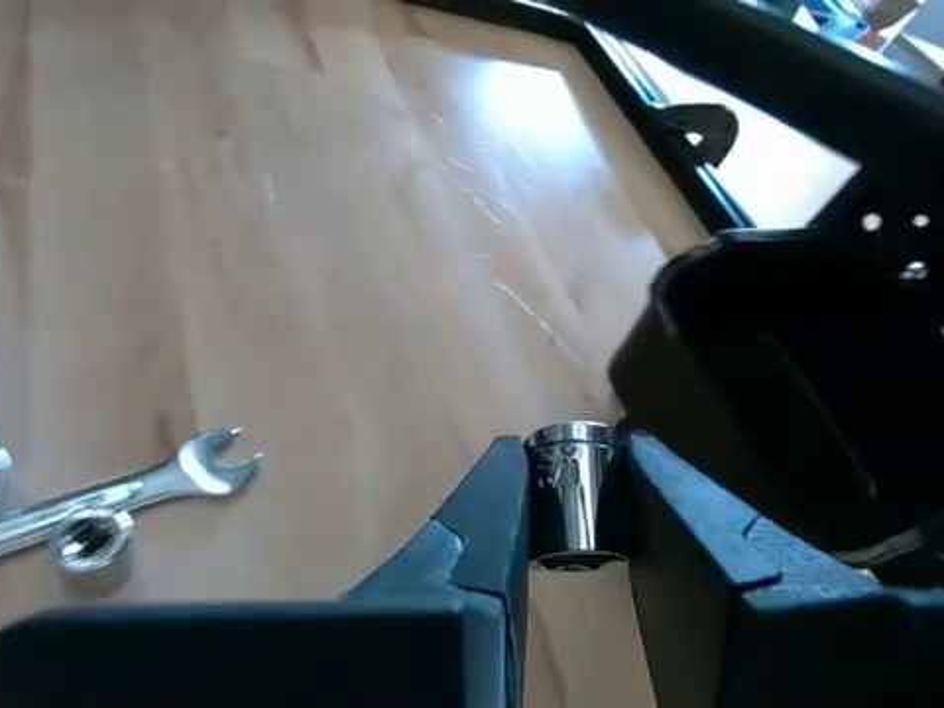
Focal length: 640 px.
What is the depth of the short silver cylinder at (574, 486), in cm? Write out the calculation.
True size ≈ 2.2 cm
Opposite edges: (573, 423), (576, 569)
Size in pixels = √((576 - 573)² + (569 - 423)²) = 146 px
Distance = focal length · true size / size in pixels = 640 · 2.2 / 146 = 9.6 cm
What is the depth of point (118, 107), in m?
0.274
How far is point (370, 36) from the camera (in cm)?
40.1
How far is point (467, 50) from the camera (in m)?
0.445
